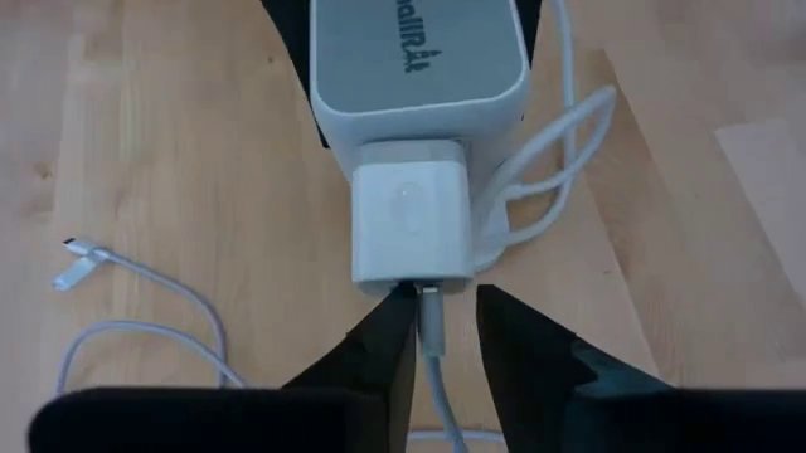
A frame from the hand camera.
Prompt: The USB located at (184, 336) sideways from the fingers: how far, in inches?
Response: That's 5.3 inches to the left.

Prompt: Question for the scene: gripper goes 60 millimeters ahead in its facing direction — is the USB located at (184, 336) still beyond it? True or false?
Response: true

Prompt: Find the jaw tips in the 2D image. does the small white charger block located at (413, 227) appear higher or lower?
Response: In the 2D image, the small white charger block located at (413, 227) appears higher than the jaw tips.

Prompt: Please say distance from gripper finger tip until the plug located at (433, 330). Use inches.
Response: The plug located at (433, 330) is 0.4 inches away.

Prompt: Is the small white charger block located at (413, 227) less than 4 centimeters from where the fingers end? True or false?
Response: true

